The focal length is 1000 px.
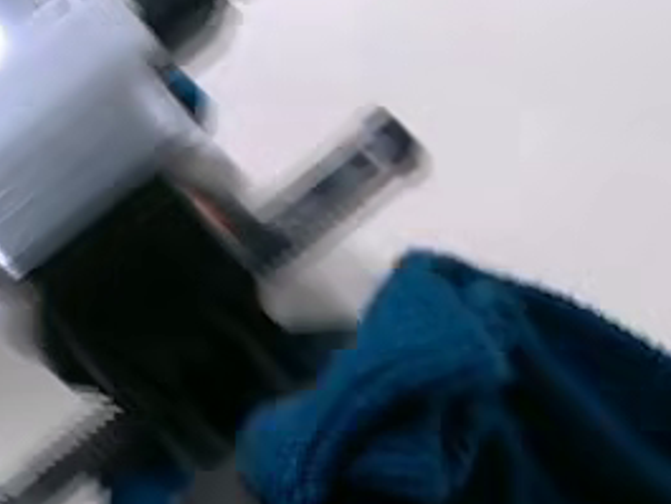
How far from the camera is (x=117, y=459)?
19.8 centimetres

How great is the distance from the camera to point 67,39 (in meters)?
0.167

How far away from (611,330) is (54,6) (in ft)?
0.385

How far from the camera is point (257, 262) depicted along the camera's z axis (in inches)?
7.44

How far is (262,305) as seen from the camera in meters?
0.188

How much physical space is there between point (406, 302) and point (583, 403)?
0.021 meters

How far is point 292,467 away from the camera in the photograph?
0.079 metres

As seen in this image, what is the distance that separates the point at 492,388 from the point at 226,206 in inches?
4.40

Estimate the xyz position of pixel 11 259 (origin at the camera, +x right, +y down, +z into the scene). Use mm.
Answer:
(-57, 1, 170)

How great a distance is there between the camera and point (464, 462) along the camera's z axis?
84 millimetres

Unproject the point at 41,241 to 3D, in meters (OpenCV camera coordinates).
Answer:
(-0.052, -0.002, 0.171)

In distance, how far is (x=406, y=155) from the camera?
0.687ft

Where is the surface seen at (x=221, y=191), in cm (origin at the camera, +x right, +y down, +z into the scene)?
(-2.2, -1.1, 18.9)

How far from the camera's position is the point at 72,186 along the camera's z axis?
17.0 centimetres

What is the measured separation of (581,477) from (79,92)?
105 mm

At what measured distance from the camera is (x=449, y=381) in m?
0.082
